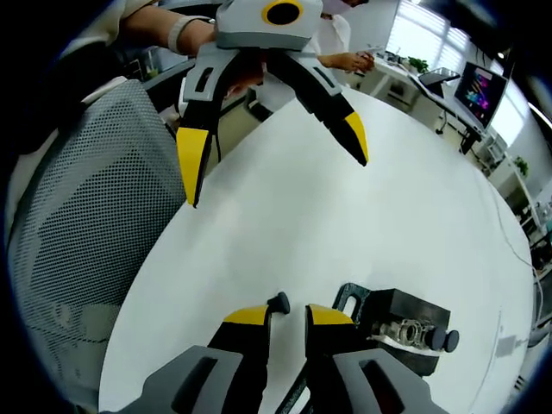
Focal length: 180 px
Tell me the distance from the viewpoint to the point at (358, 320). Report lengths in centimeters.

The point at (358, 320) sits about 12.7 cm away.

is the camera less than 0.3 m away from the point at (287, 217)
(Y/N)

Y

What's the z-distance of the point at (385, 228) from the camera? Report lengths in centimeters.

It's about 17.9 cm away.

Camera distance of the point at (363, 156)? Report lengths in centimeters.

14.0 cm, roughly.

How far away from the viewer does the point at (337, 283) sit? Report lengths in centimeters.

Somewhere near 14.8 cm.

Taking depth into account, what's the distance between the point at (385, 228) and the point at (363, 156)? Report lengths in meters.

~0.086 m

